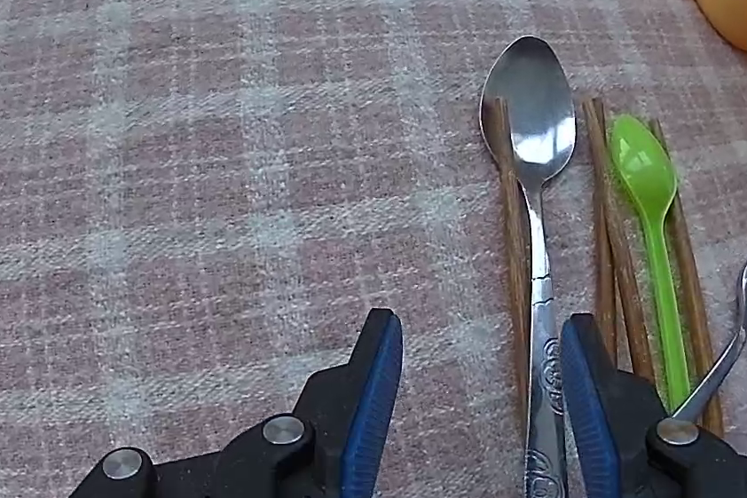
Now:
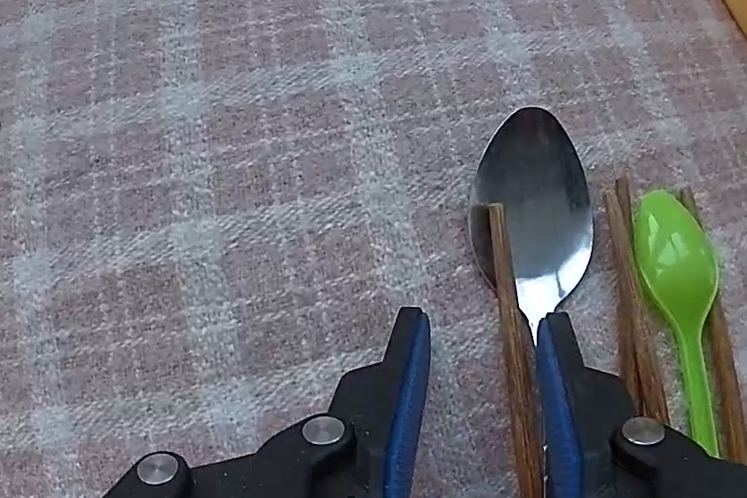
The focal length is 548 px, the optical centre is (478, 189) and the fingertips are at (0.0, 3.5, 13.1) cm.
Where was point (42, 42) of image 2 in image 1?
out of view
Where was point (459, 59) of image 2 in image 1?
out of view
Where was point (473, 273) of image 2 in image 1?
[481, 149]
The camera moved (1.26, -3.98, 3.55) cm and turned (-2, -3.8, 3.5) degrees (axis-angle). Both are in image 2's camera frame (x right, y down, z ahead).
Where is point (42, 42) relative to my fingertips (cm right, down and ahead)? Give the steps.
Same point in image 1: out of view, so can't triangulate
Depth ≈ 12.2 cm
Right of the camera ≈ -13.2 cm
Down from the camera ≈ -4.4 cm
From the fingertips = (right, down, depth) − fingertips = (-13.2, -4.4, 12.2) − (0.0, 3.5, 13.1) = (-13.2, -7.9, -0.9) cm
Between the fingers? no
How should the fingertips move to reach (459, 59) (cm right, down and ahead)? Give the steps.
Same point in image 1: out of view, so can't triangulate
Depth ≈ 15.9 cm
Right of the camera = (x − centre x) × depth ÷ focal length = (459 − 478) × 15.9 ÷ 548 = -0.6 cm
Down from the camera = (y − centre y) × depth ÷ focal length = (59 − 189) × 15.9 ÷ 548 = -3.8 cm
From the fingertips = (right, down, depth) − fingertips = (-0.6, -3.8, 15.9) − (0.0, 3.5, 13.1) = (-0.6, -7.3, 2.8) cm
Between the fingers? no
